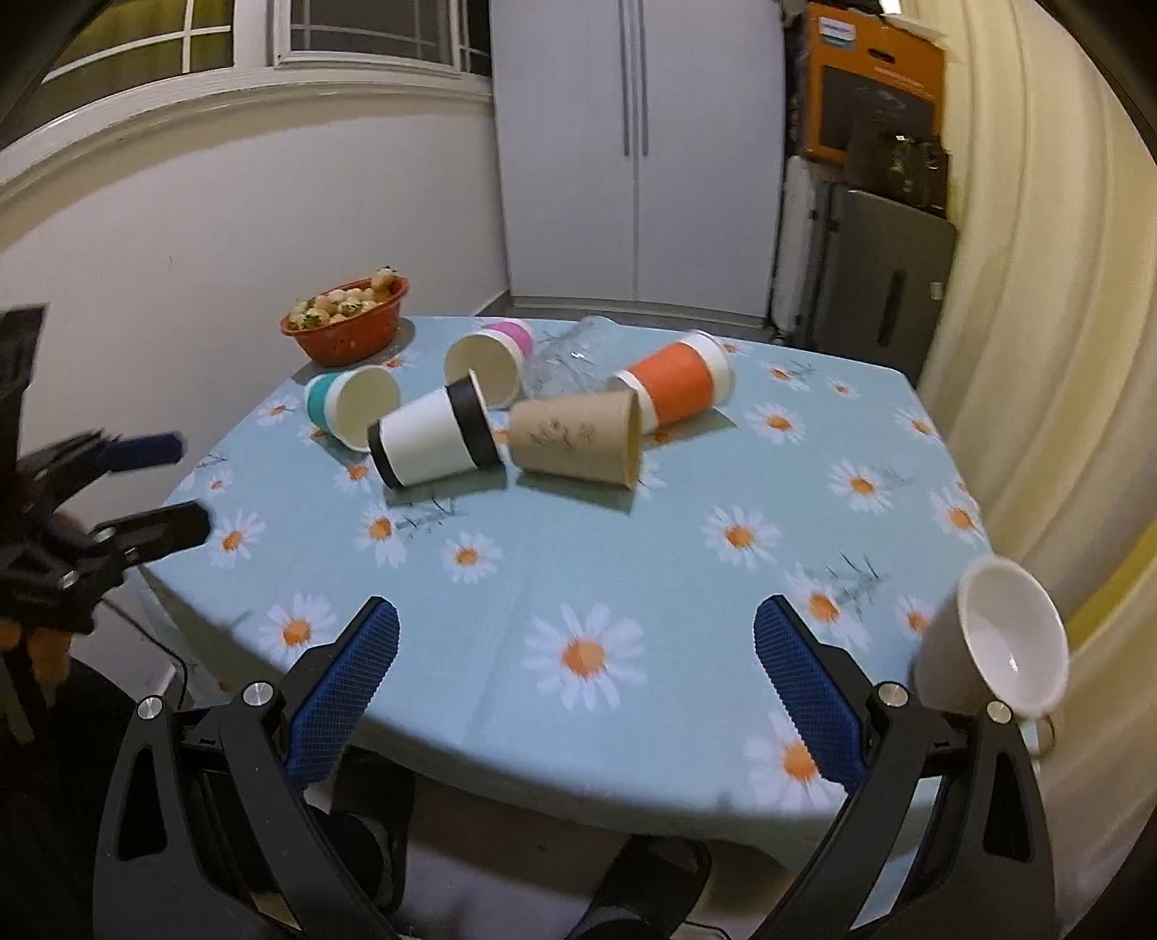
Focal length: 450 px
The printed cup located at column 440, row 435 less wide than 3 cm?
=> No
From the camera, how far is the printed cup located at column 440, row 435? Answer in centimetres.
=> The camera is 30 cm from the printed cup located at column 440, row 435.
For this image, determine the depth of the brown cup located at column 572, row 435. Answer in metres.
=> Around 0.30 m.
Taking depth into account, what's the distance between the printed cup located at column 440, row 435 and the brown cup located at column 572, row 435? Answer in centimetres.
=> They're about 9 cm apart.
